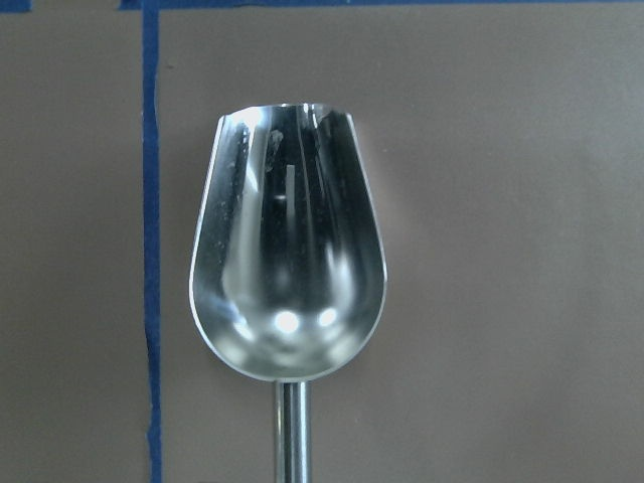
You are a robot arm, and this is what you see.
the point at x=65, y=461 depth:
0.287 metres
the point at x=468, y=187 z distance from camera:
0.265 metres
the point at x=499, y=117 distance to camera:
0.261 metres
